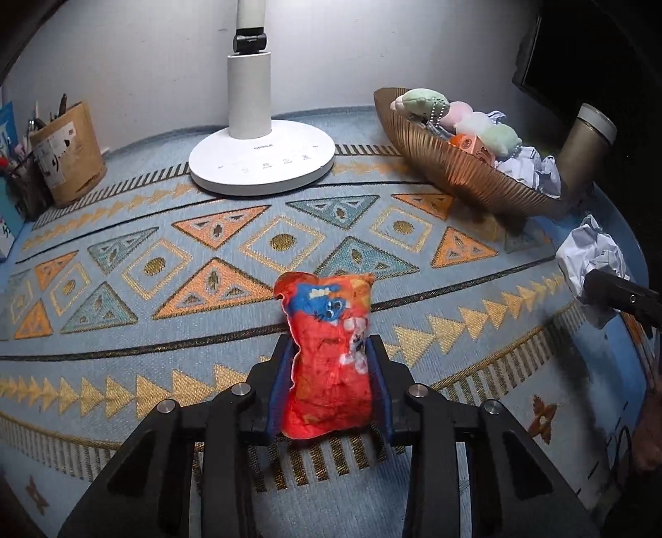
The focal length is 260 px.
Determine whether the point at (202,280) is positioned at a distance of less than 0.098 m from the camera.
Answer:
nope
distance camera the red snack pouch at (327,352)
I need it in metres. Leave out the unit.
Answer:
0.108
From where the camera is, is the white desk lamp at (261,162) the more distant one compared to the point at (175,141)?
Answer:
nope
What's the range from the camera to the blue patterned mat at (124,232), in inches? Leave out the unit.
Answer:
6.8
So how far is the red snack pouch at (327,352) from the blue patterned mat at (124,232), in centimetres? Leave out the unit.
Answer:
20.8
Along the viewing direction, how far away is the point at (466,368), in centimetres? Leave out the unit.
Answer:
13.7
